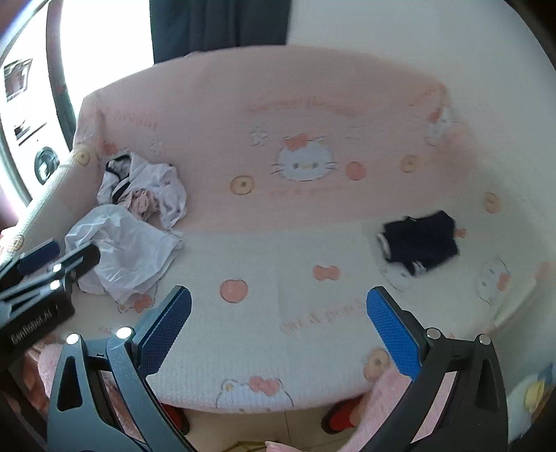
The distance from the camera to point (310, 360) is 31.2 centimetres.
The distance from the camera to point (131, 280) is 36.7 centimetres.
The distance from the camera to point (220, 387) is 27.2 centimetres.
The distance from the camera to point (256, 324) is 35.7 centimetres.
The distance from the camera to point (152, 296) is 37.9 centimetres.
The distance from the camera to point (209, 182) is 60.1 centimetres.
